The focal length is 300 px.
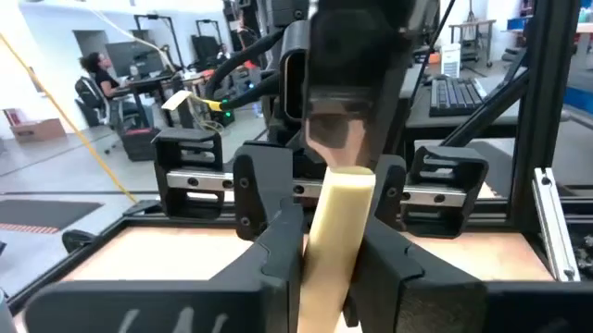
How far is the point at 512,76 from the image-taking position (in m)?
0.361

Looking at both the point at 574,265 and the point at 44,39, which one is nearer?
the point at 574,265

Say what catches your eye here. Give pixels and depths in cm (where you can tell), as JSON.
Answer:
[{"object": "yellow handle", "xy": [326, 264], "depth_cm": 8.3}, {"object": "person", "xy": [97, 75]}]

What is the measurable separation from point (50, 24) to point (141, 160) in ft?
8.211

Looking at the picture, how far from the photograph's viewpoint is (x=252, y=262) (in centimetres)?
6.4

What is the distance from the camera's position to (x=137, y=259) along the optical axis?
52.5 cm

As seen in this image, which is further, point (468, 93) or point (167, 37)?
point (167, 37)

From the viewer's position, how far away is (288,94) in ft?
0.579

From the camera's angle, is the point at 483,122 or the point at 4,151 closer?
the point at 483,122

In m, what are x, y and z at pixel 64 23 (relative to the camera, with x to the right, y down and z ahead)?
(-3.434, -2.141, 4.346)

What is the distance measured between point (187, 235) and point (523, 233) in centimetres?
56.0

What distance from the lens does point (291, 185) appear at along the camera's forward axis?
0.159 m

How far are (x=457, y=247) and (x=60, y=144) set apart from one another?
5854 millimetres

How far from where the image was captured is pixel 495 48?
4441 millimetres

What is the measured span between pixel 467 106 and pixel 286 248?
33.05 inches

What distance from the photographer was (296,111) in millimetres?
182

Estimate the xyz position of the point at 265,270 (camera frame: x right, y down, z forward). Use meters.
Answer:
(-0.007, 0.020, 0.061)

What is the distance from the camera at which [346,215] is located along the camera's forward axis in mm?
77
